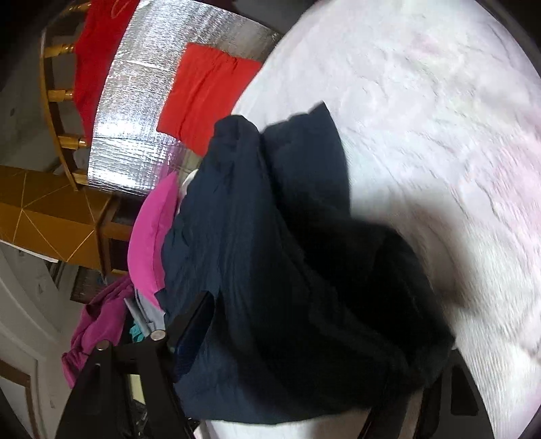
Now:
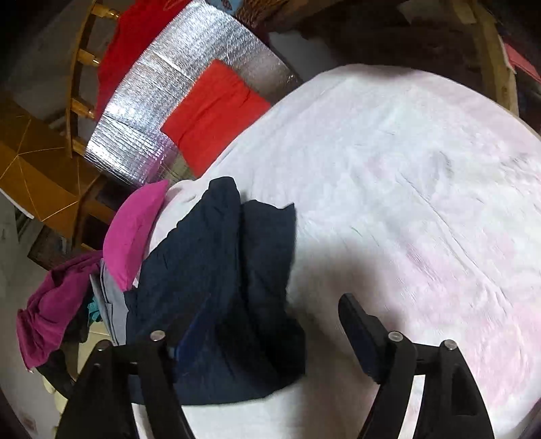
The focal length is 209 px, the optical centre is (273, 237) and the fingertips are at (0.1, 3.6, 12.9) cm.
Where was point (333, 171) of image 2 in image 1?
[371, 68]
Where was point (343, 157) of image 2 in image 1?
[375, 51]
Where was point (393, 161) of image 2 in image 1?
[442, 33]
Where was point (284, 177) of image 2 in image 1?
[306, 100]
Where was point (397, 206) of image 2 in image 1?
[484, 76]
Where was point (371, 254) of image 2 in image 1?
[487, 145]
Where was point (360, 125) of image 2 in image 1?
[376, 21]
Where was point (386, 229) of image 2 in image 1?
[487, 107]
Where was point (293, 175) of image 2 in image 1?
[317, 93]
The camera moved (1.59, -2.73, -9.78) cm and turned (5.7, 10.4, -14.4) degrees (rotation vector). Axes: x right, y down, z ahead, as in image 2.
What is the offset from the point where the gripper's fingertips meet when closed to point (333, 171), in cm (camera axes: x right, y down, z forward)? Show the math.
Match in image 1: (371, 68)
Lens distortion: too large to triangulate
Estimated depth ≈ 24.4 cm
Right of the camera ≈ 7.5 cm
Down from the camera ≈ -8.3 cm
Offset = (right, down, depth) - fingertips = (7.5, -8.3, 24.4) - (0.1, 3.6, 12.9) = (7.4, -11.9, 11.5) cm
Is that point where the fingertips would close? no
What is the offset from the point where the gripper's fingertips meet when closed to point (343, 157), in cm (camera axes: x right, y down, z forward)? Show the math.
Match in image 1: (375, 51)
Lens distortion: too large to triangulate
Estimated depth ≈ 24.5 cm
Right of the camera ≈ 9.0 cm
Down from the camera ≈ -10.4 cm
Offset = (right, down, depth) - fingertips = (9.0, -10.4, 24.5) - (0.1, 3.6, 12.9) = (8.9, -14.0, 11.6) cm
Is that point where the fingertips would close? no
